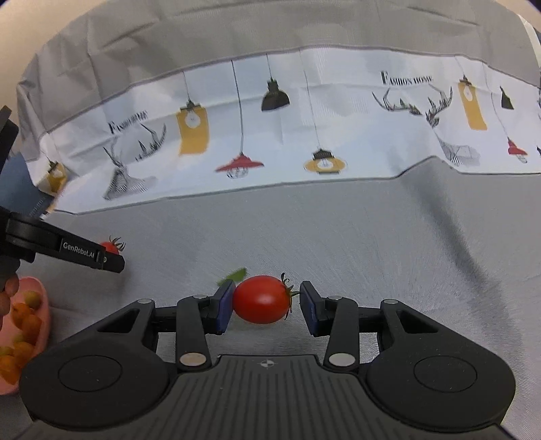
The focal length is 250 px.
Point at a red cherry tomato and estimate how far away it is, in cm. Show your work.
Location: (262, 300)
Opposite edges: (261, 275), (261, 323)
Apparent span = 323 − 275 = 48 px
Real span ≈ 2.6 cm
Depth = focal length × real span / apparent span = 250 × 2.6 / 48 = 13.5 cm
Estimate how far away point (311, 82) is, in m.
0.419
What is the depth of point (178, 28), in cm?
36.2
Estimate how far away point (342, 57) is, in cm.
40.4
